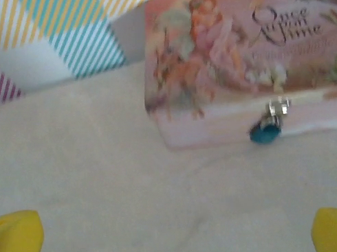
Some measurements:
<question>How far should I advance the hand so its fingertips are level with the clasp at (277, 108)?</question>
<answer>Along the tool axis, the clasp at (277, 108) sits beyond the tool tip by 15.9 centimetres.</answer>
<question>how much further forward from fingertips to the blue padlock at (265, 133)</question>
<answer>For the fingertips to be even with the blue padlock at (265, 133), the arm must advance 17.5 centimetres.</answer>
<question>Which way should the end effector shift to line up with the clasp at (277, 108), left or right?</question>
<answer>The clasp at (277, 108) lies to the gripper's right.</answer>
